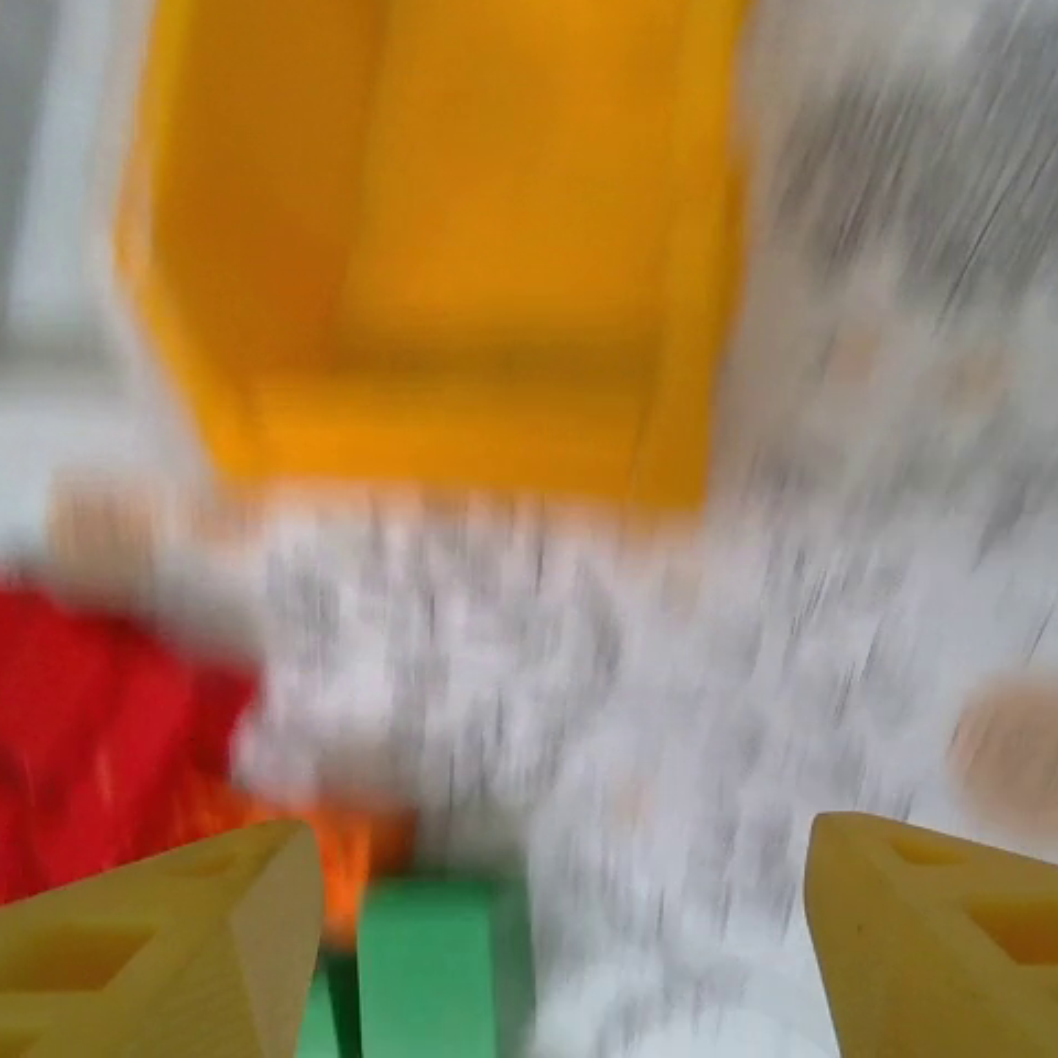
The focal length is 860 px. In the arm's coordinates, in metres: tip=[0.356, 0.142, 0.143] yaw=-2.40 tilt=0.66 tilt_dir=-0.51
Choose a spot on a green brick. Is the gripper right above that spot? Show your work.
Green brick: pixel (444, 942)
Going straight down, the gripper lands at: (680, 759)
Offset right in the picture ~ -0.050 m
Offset up in the picture ~ -0.037 m
Picture right, in the arm's axes = (cos(yaw), sin(yaw)) = (cos(-2.40), sin(-2.40)) = (-0.737, -0.675)
Picture up, in the arm's axes = (-sin(yaw), cos(yaw)) = (0.675, -0.737)
Move = offset right * picture right + offset up * picture up = -0.050 * (-0.737, -0.675) + (-0.037) * (0.675, -0.737) = (0.012, 0.061) m
Goal = tip + move = (0.356, 0.142) + (0.012, 0.061) = (0.368, 0.203) m
Distance to move = sqrt(0.012**2 + 0.061**2) = 0.062 m
Lined up (within 0.02 m)? 0.062 >= 0.02, so no
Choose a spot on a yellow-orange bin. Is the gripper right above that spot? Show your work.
Yellow-orange bin: pixel (428, 232)
Going straight down, the gripper lands at: (680, 759)
Offset right in the picture ~ -0.063 m
Offset up in the picture ~ 0.144 m
Picture right, in the arm's axes = (cos(yaw), sin(yaw)) = (cos(-2.40), sin(-2.40)) = (-0.737, -0.675)
Picture up, in the arm's axes = (-sin(yaw), cos(yaw)) = (0.675, -0.737)
Move = offset right * picture right + offset up * picture up = -0.063 * (-0.737, -0.675) + 0.144 * (0.675, -0.737) = (0.144, -0.064) m
Goal = tip + move = (0.356, 0.142) + (0.144, -0.064) = (0.500, 0.078) m
Distance to move = sqrt(0.144**2 + (-0.064)**2) = 0.158 m
Lined up (within 0.02 m)? 0.158 >= 0.02, so no
